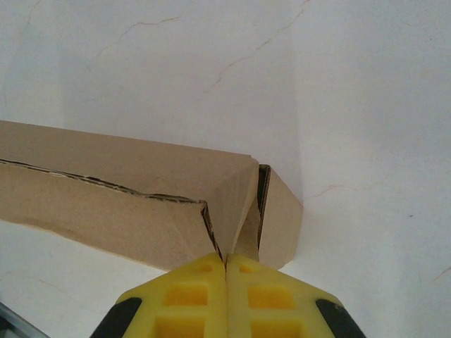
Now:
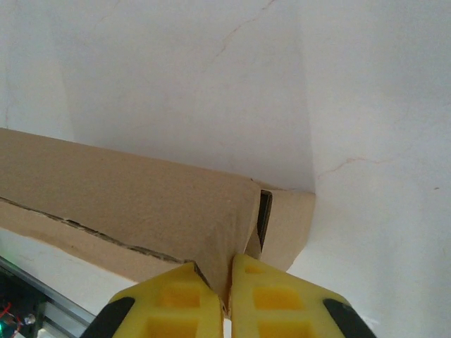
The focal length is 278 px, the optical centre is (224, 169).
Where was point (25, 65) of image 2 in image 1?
[23, 82]
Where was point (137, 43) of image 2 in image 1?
[138, 70]
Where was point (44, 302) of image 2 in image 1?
[3, 331]
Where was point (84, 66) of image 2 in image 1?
[84, 87]
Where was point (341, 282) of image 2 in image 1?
hidden
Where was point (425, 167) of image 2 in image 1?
[400, 195]
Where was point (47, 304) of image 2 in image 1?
[6, 333]
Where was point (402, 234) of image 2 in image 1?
[380, 260]
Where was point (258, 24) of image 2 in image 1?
[251, 62]
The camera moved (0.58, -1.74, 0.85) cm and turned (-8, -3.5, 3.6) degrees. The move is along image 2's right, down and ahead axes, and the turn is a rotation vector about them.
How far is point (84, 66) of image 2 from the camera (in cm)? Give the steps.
In image 1: (84, 87)
Lens distortion: small
With the camera's turn undone = (84, 87) rotated by (8, 3.5, -3.6) degrees = (92, 55)
Parallax in y = 55 - 66 = -11 px
Pixels from centre = 55 - 169 = -114 px
Depth = (focal length · move down - pixels from centre · move ahead) / parallax = (278 · (-1.74) - (-114) · 0.85) / (-11) = (-483.72 - (-96.9)) / (-11) = -386.82 / (-11) = 35.2 cm
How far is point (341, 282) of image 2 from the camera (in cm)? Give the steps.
In image 1: hidden, so can't triangulate
Depth by eye ≈ 23.7 cm
